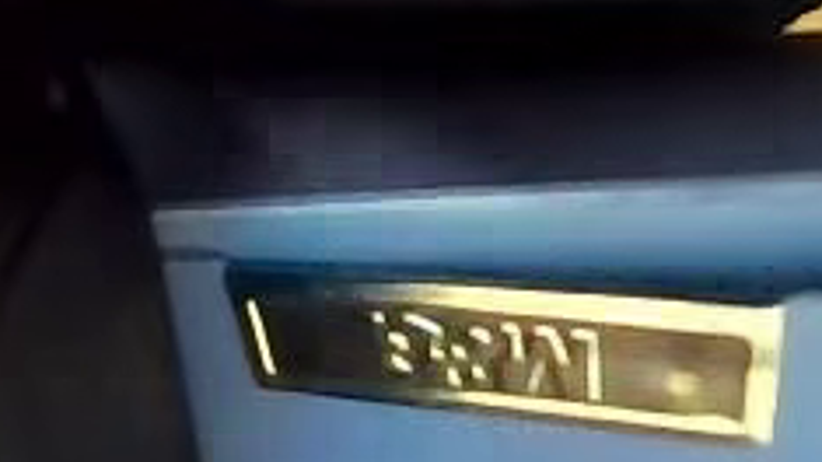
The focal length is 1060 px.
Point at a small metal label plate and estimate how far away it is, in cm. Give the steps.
Pixel: (662, 365)
Endpoints: (241, 328), (778, 378)
Span in pixels = √((778 − 241)² + (378 − 328)²) = 539 px
True span ≈ 3.4 cm
Distance = focal length × true span ÷ span in pixels = 1060 × 3.4 ÷ 539 = 6.7 cm
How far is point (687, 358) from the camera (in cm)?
6.4
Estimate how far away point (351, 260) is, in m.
0.07
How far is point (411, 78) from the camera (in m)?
0.07
